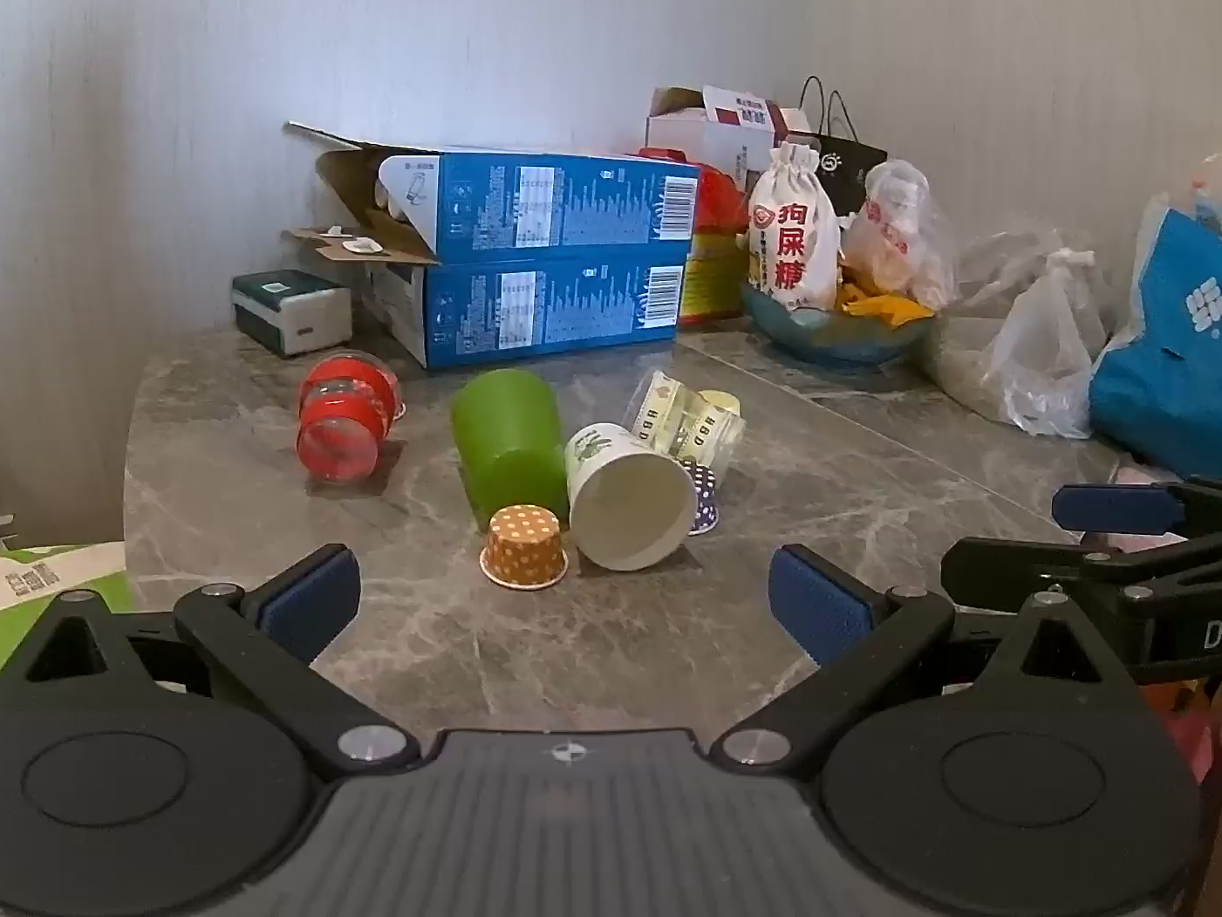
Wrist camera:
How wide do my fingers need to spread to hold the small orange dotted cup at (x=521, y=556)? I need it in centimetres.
Something like 4.2 centimetres.
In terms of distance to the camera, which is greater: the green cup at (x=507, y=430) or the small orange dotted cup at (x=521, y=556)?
The green cup is deeper.
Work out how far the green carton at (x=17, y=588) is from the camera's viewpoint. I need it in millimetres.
347 millimetres, roughly.
